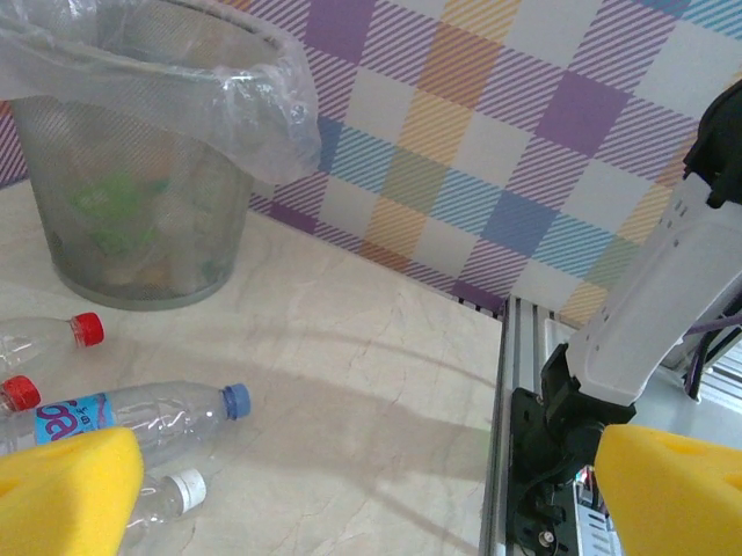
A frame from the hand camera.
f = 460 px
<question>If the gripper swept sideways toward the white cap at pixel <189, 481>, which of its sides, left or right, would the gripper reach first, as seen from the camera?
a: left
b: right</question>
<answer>b</answer>
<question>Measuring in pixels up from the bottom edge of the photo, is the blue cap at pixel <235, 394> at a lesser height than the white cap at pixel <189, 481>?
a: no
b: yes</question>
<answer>a</answer>
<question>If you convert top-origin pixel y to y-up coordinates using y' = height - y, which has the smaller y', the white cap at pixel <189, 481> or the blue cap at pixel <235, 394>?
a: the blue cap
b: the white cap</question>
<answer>b</answer>
